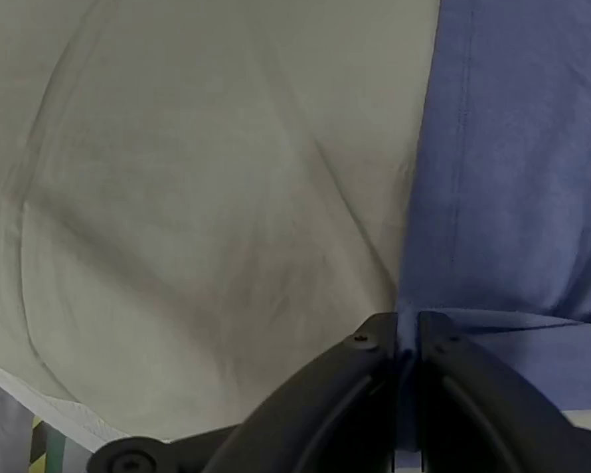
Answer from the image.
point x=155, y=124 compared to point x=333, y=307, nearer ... Point x=333, y=307
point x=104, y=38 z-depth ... 199mm
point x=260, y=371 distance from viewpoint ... 134mm
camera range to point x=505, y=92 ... 157mm
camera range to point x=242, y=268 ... 146mm
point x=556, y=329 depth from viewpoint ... 119mm
